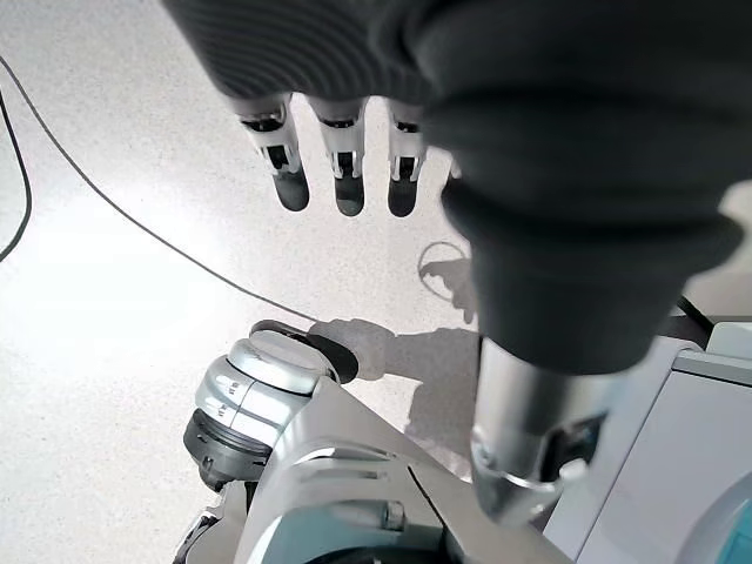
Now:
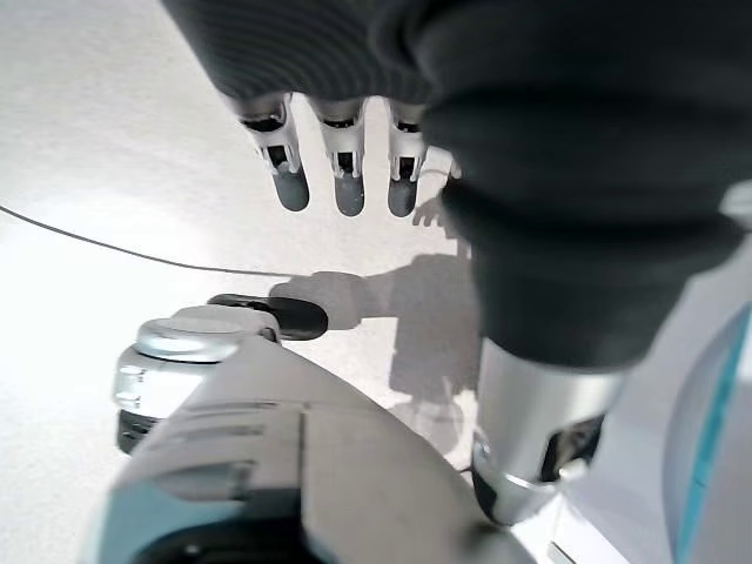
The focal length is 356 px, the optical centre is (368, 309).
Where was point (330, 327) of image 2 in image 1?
[359, 375]
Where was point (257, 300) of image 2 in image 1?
[301, 333]
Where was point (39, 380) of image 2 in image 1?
[81, 357]
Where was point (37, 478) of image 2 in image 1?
[44, 452]
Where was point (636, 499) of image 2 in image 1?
out of view
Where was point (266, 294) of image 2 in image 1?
[306, 329]
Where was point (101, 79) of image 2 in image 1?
[224, 115]
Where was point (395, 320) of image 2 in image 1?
[418, 383]
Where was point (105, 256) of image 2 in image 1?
[178, 261]
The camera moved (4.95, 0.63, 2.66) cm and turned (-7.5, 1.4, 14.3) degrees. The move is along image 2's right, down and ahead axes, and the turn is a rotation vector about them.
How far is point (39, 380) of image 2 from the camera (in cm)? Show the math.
In image 1: (81, 357)
Lens distortion: small
Corrected for the turn = (81, 357) rotated by (7.5, -1.4, -14.3) degrees = (88, 381)
Parallax in x = 88 − 39 = 49 px
Pixels from centre = 88 − 368 = -280 px
Depth = (focal length × move right − pixels from centre × move ahead) ÷ parallax = (356 × 4.95 − (-280) × 2.66) ÷ 49 = (1762.2 − (-744.8)) ÷ 49 = 2507 ÷ 49 = 51.2 cm
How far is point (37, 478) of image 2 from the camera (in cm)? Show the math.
In image 1: (44, 452)
Lens distortion: small
Corrected for the turn = (44, 452) rotated by (7.5, -1.4, -14.3) degrees = (85, 476)
Parallax in x = 85 − 37 = 48 px
Pixels from centre = 85 − 368 = -283 px
Depth = (focal length × move right − pixels from centre × move ahead) ÷ parallax = (356 × 4.95 − (-283) × 2.66) ÷ 48 = (1762.2 − (-752.78)) ÷ 48 = 2514.98 ÷ 48 = 52.4 cm
